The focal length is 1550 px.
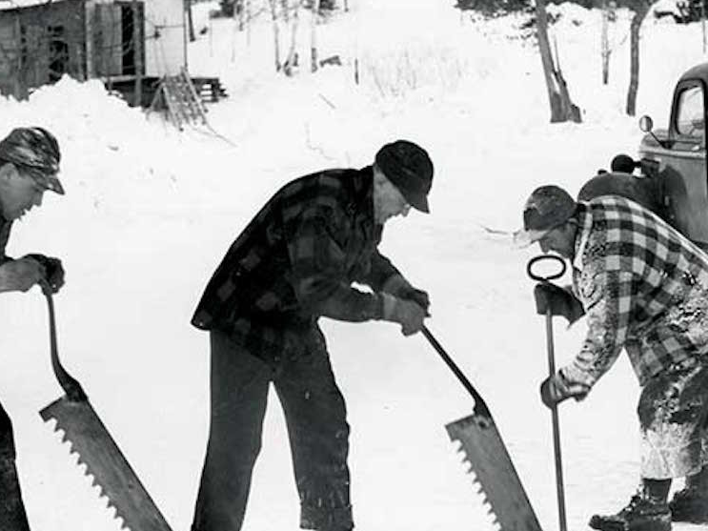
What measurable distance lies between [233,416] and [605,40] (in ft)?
78.6

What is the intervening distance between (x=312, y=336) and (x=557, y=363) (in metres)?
4.04

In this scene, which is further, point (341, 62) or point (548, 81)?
point (341, 62)

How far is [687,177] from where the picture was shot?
34.5ft

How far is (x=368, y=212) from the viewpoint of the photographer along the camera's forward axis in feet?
15.4

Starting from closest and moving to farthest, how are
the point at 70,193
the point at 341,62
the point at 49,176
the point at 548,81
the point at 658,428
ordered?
the point at 49,176 → the point at 658,428 → the point at 70,193 → the point at 548,81 → the point at 341,62

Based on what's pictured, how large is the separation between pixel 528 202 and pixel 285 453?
7.32 feet

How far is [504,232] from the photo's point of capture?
13.7 meters

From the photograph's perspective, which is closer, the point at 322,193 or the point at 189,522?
the point at 322,193

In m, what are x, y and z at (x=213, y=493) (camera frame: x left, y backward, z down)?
(0.42, -4.69, 0.69)

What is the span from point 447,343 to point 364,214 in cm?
457

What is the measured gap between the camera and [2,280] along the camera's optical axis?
168 inches

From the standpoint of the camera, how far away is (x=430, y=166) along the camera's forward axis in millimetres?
4537

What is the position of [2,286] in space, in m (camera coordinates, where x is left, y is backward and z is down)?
(0.96, -4.26, 0.06)

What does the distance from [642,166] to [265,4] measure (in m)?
28.0

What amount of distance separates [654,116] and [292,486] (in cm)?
2056

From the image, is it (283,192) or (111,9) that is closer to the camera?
(283,192)

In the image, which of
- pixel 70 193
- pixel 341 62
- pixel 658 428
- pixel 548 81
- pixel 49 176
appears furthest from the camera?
pixel 341 62

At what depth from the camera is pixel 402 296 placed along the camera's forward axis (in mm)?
4860

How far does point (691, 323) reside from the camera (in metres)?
5.05

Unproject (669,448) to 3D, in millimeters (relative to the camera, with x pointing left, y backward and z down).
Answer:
(-1048, -5156, 608)

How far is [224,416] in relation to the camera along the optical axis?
15.4ft

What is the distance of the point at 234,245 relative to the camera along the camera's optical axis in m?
4.75
